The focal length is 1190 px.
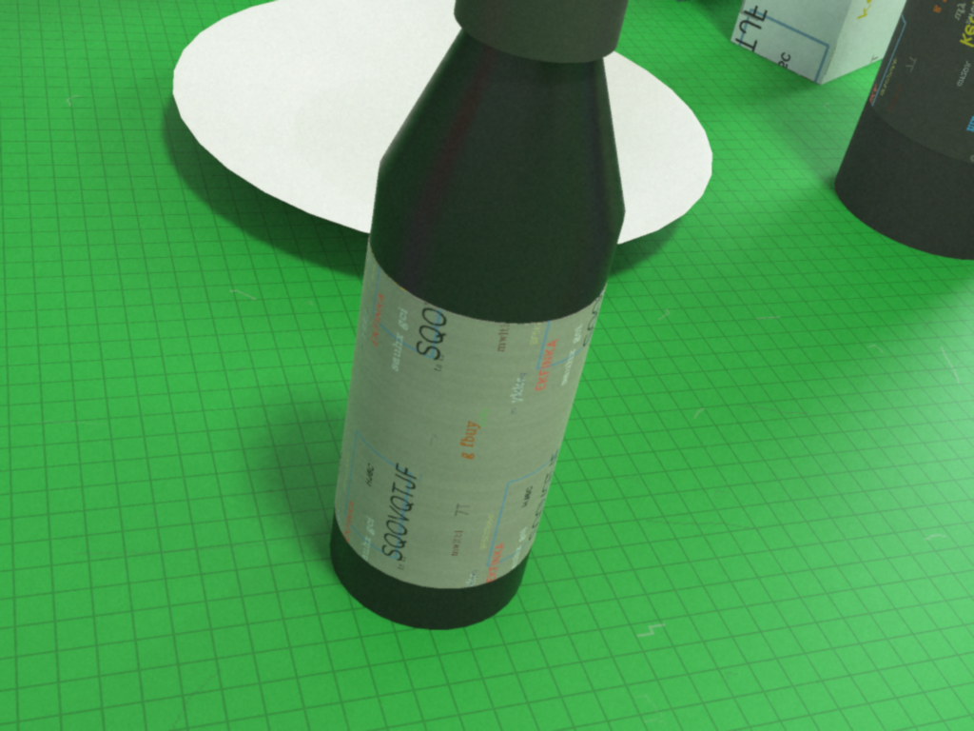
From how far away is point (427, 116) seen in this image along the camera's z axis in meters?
0.215

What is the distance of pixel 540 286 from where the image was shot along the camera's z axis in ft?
0.720

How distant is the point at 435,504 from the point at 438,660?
0.042 m

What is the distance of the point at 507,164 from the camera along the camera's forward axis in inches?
8.22

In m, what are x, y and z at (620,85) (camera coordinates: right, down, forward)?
(0.056, -0.117, 0.496)

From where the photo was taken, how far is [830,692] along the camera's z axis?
0.933ft

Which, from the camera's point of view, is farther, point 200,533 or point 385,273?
point 200,533

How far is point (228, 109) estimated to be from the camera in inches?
16.83

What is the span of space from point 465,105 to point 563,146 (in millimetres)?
19

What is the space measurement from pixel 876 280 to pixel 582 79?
26.5 centimetres

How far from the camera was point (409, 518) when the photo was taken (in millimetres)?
257

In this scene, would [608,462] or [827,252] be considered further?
[827,252]

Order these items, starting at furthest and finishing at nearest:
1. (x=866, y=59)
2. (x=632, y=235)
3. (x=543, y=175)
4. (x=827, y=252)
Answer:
1. (x=866, y=59)
2. (x=827, y=252)
3. (x=632, y=235)
4. (x=543, y=175)

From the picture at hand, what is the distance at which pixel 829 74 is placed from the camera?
57.7 cm

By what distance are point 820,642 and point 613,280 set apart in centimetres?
15.5

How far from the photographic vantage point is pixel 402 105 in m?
0.476

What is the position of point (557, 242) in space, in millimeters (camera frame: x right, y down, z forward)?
(13, -22, 215)
